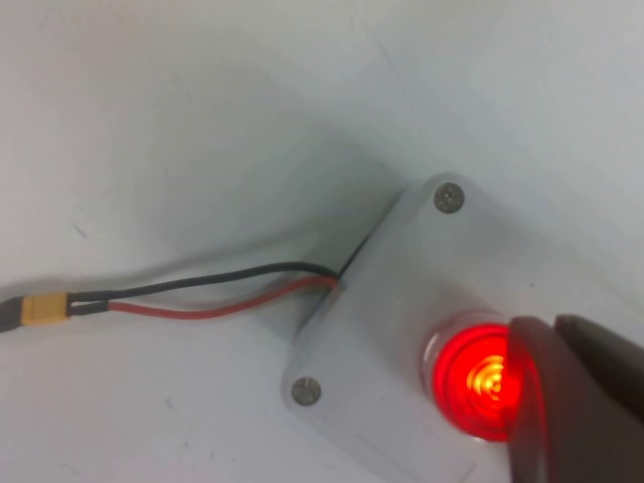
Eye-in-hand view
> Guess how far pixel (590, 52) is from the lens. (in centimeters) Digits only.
21.5
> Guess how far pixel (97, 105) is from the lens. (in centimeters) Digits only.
22.1
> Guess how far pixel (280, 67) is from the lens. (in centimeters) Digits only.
22.0
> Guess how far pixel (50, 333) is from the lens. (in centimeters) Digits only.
22.2
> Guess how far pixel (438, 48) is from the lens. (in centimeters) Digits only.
21.8
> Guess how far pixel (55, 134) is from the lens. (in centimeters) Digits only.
22.1
